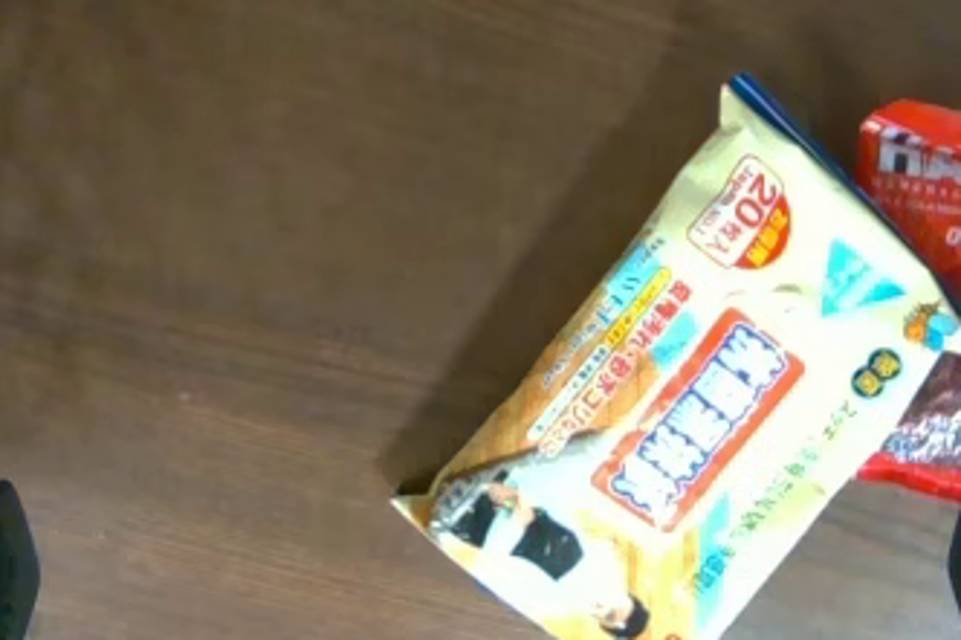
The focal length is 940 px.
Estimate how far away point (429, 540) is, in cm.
37.9
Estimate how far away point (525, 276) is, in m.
0.378
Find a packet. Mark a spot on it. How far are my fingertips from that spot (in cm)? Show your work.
Where the fingertips would meet: at (490, 531), depth ≈ 9.5 cm
Packet: at (713, 395), depth ≈ 34.5 cm
Forward = object depth − fingertip depth = 34.5 − 9.5 = 25.0 cm
Right of the fingertips ≈ 7.9 cm
Down from the fingertips ≈ 3.8 cm
Straight-line distance = √(forward² + right² + down²) = √(25.0² + 7.9² + 3.8²) = 26.5 cm
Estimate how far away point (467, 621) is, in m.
0.380
